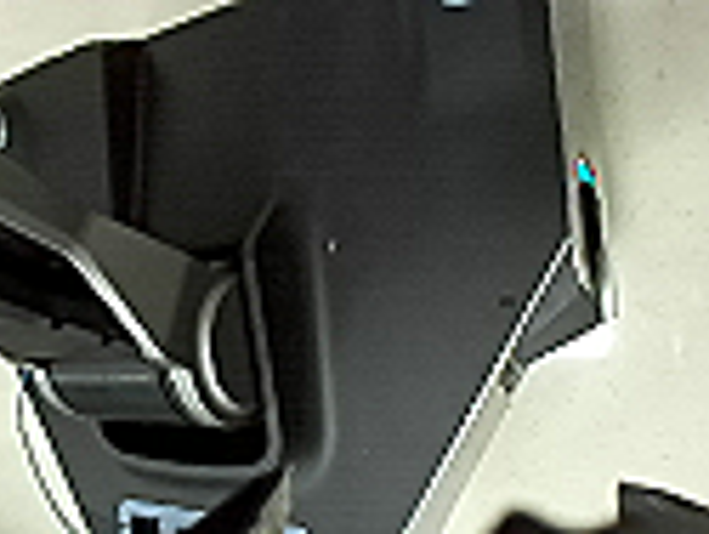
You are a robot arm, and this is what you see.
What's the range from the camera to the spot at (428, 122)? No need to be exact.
361 mm
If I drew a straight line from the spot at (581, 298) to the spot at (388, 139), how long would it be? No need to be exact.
176 mm
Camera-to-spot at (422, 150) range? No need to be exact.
363 mm
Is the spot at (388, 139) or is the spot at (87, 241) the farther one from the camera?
The spot at (388, 139)
